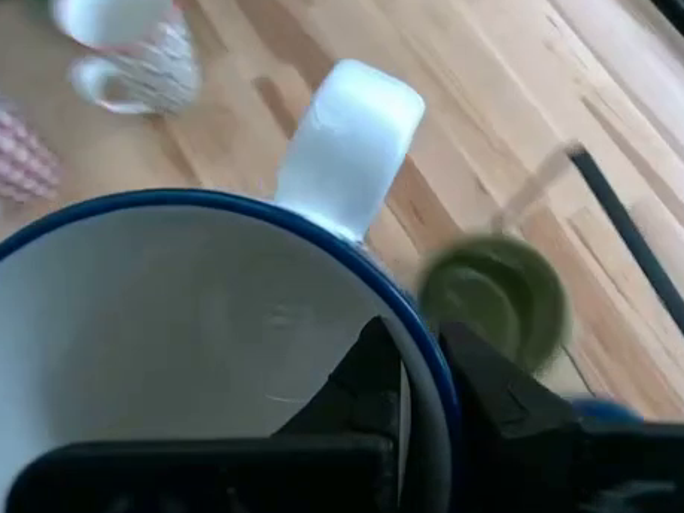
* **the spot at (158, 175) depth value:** 17.7 inches
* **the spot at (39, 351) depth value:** 4.4 inches
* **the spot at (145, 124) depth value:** 18.3 inches
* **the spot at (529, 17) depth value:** 19.1 inches
